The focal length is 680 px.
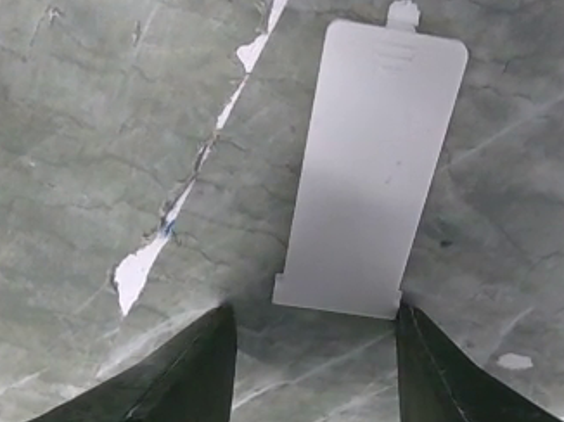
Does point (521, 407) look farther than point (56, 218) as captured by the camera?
No

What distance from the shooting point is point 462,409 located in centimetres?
8.5

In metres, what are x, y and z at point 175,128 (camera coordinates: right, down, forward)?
(-0.019, -0.015, 0.127)

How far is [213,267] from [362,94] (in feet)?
0.160

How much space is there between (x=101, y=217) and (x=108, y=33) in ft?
0.124

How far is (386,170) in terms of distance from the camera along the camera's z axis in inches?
5.05

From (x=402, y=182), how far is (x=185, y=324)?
59 mm

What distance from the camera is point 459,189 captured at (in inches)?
5.09

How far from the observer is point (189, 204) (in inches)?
5.34

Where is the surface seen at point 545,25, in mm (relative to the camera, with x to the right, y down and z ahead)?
(44, -31, 111)

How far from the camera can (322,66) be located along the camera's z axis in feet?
0.387

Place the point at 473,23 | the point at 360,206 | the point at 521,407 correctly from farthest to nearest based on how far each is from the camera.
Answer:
the point at 360,206 → the point at 473,23 → the point at 521,407

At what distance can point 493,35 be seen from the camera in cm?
11.3

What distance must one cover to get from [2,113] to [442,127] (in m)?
0.079

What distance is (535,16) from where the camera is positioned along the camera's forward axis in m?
0.111

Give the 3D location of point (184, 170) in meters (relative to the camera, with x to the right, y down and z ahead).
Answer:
(-0.018, -0.008, 0.131)

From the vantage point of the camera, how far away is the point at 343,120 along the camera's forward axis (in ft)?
0.405

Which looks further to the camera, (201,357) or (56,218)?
(56,218)

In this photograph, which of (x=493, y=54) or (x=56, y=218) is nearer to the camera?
(x=493, y=54)

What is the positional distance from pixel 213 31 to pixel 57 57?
0.028 m

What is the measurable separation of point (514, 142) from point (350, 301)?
0.049m

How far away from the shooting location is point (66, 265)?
14.6 centimetres

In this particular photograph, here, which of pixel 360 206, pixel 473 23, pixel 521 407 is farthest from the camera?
pixel 360 206
